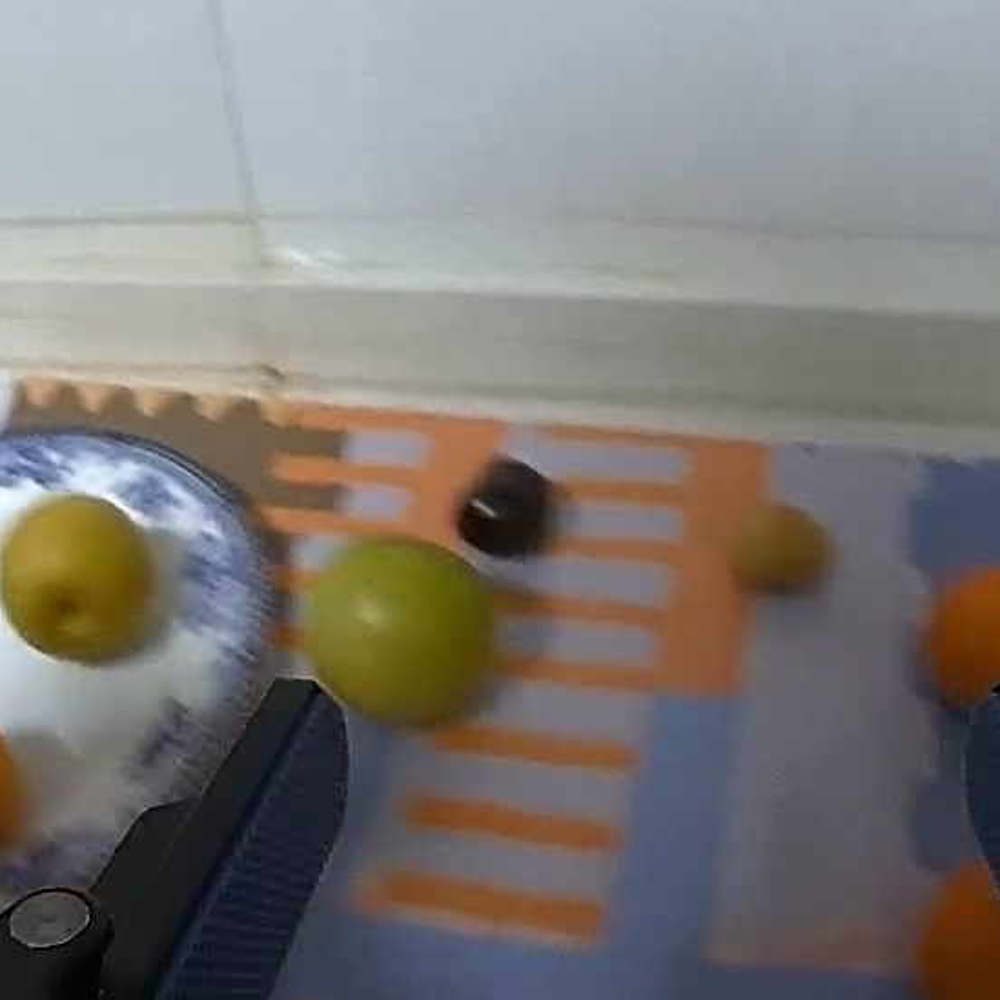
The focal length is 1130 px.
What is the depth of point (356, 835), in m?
0.251
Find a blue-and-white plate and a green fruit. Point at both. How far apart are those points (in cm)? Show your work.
Blue-and-white plate: pixel (128, 734), depth: about 26.5 cm
Green fruit: pixel (401, 620), depth: about 25.9 cm
Gap across the image: about 8.8 cm
Depth gap = 26.5 - 25.9 = 0.6 cm
Distance = sqrt(gap across the image^2 + depth gap^2) = sqrt(8.8^2 + 0.6^2) = 8.8 cm
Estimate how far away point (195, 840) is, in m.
0.085
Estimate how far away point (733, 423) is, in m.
0.383
